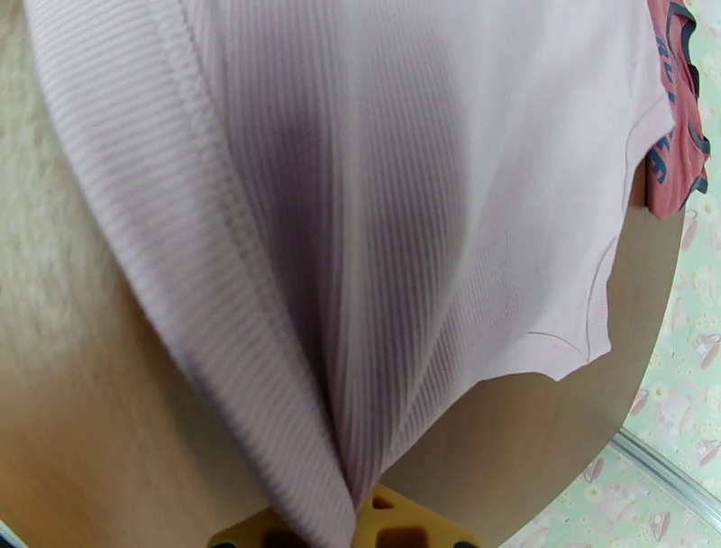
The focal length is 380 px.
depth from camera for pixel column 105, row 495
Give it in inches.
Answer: About 4.3in.
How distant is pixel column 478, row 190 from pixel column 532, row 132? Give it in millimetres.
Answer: About 45mm.
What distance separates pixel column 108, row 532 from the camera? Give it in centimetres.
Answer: About 11.4cm.
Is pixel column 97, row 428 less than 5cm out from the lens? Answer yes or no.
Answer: No.
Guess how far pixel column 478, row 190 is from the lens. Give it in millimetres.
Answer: About 125mm.
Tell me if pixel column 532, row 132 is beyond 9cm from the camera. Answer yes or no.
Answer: Yes.
